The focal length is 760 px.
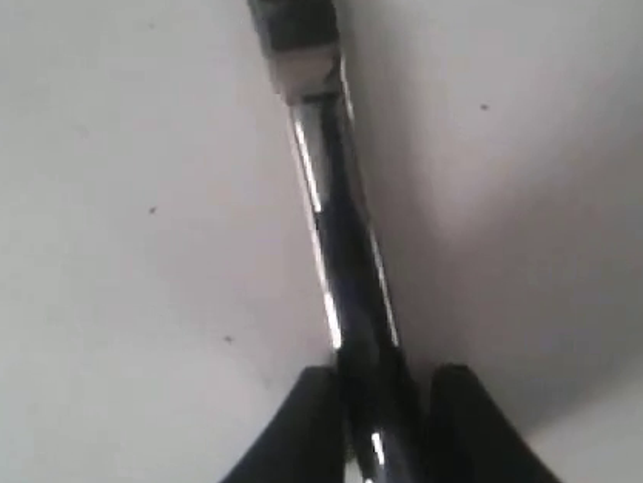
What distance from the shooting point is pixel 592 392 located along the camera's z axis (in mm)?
117

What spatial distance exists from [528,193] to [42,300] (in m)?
0.08

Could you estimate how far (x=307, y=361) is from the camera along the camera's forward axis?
0.396 feet

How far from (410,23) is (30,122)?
0.06 metres

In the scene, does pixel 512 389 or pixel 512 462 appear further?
pixel 512 389

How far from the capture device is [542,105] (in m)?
0.11

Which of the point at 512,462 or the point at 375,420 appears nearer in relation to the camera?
the point at 512,462

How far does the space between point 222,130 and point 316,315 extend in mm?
32

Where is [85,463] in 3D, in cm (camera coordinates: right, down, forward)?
(-3.8, 3.6, 12.9)

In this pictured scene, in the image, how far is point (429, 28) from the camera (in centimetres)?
10.7

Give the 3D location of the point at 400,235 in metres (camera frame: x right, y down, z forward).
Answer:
(0.012, -0.001, 0.114)

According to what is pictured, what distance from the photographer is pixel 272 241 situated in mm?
117

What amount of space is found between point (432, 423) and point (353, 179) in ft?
0.12

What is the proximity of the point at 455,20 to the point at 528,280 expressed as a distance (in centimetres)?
4.0

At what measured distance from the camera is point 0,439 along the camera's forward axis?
129 millimetres

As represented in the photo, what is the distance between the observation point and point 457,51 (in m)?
0.11

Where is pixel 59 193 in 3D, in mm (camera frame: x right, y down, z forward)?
(-39, -7, 118)

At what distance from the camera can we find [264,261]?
117mm

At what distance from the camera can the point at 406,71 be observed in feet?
0.36

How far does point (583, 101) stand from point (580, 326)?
34mm

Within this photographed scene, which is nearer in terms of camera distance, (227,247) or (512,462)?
(512,462)
